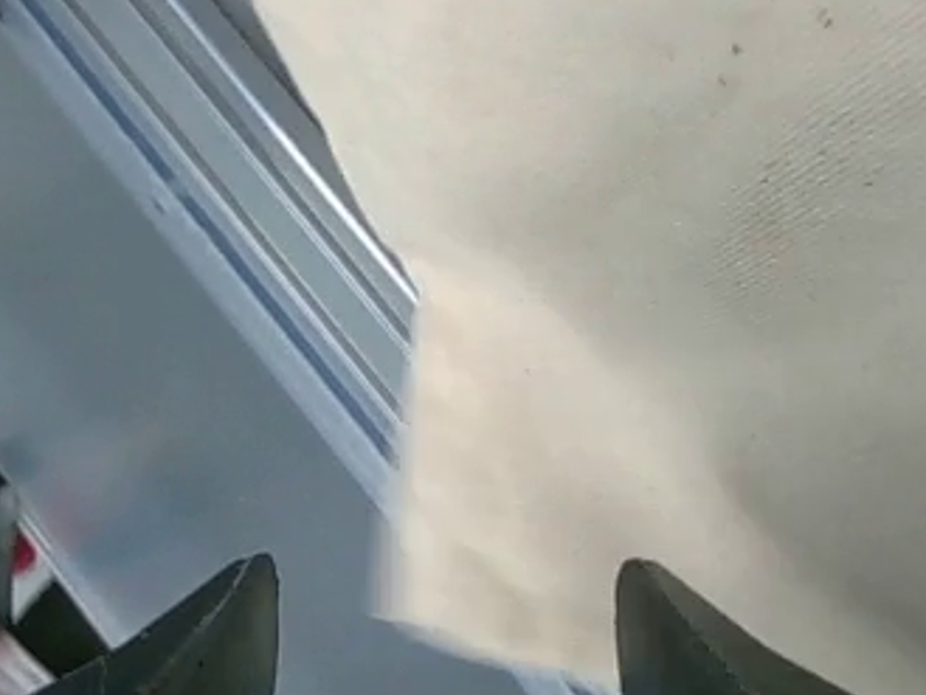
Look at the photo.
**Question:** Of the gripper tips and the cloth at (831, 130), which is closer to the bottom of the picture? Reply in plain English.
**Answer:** The gripper tips are nearer the bottom of the picture than the cloth at (831, 130).

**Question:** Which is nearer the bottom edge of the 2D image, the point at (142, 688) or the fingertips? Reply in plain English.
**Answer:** The point at (142, 688) is nearer the bottom of the 2D image than the fingertips.

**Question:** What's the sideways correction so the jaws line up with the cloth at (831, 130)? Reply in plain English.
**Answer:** For the cloth at (831, 130): 3.5cm right.

